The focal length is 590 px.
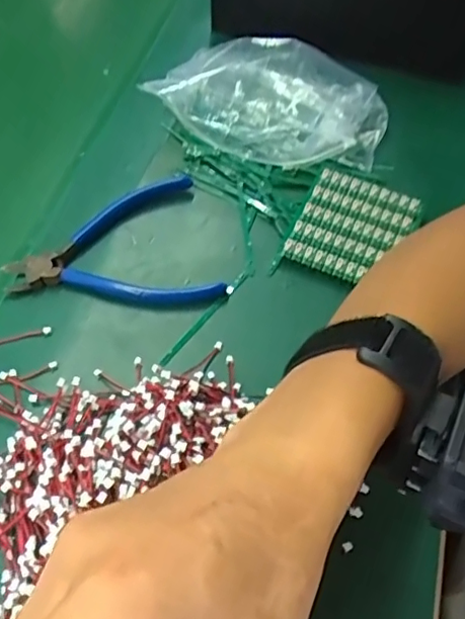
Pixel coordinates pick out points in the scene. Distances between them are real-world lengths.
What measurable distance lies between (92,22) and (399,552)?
126.9 cm

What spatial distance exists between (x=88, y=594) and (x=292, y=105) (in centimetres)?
41.2

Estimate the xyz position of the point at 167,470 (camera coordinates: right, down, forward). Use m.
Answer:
(-0.031, 0.078, 0.291)

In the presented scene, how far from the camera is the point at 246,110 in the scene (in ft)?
1.557

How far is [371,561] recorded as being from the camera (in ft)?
1.034

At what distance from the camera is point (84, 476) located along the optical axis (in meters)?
0.303

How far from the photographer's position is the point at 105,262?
1.332 ft

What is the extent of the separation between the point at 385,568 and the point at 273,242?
0.223 metres

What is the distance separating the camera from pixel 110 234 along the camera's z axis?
1.388ft

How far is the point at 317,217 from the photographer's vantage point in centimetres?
42.2

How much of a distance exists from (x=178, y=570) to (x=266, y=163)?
13.32 inches

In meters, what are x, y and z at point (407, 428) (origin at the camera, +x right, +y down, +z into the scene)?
(0.071, 0.048, 0.240)

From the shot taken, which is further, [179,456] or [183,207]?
[183,207]

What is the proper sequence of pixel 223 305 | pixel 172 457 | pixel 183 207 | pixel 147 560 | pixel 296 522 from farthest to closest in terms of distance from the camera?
pixel 183 207
pixel 223 305
pixel 172 457
pixel 296 522
pixel 147 560

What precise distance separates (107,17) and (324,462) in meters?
1.254

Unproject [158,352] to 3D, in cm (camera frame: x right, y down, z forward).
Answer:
(-4.7, 2.7, 37.9)

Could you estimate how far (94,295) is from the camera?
0.400 metres

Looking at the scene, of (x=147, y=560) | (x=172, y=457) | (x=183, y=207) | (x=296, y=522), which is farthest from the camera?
(x=183, y=207)

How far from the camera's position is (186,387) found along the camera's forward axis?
13.16 inches

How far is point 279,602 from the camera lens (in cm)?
17.6

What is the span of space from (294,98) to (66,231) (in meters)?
0.209

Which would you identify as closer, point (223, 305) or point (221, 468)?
point (221, 468)
